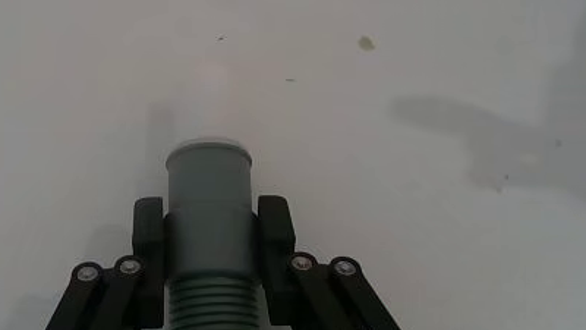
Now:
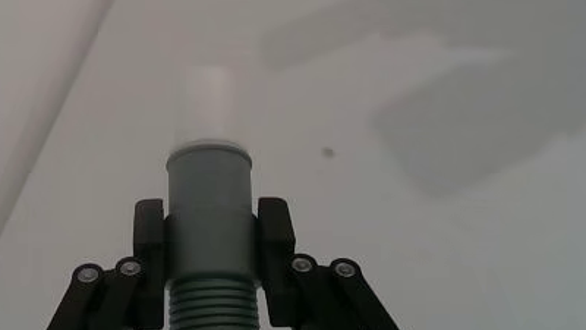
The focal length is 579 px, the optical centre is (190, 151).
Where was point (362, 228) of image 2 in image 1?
[384, 129]
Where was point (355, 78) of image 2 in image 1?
out of view
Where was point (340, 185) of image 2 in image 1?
[374, 71]
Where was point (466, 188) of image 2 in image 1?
[525, 132]
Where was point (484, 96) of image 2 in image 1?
[580, 38]
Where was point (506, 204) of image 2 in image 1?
[566, 167]
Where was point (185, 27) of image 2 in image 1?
out of view
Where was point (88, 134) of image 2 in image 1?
out of view
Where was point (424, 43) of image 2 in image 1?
out of view
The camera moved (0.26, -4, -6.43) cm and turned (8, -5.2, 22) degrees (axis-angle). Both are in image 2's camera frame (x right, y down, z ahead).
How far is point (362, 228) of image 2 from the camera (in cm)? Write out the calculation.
Match in image 1: (384, 129)
Lens distortion: small
Corrected for the turn = (384, 129) rotated by (-8, 5.2, -22) degrees = (434, 125)
Disparity in y = 125 - 228 = -103 px
Pixels from centre = 125 - 151 = -26 px
Depth = (focal length * move down - pixels from centre * move ahead) / disparity = (579 * (-4) - (-26) * (-6.43)) / (-103) = (-2316 - 167.18) / (-103) = -2483.18 / (-103) = 24.1 cm
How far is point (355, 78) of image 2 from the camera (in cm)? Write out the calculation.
Match in image 1: out of view, so can't triangulate
Estimated depth: about 28.5 cm
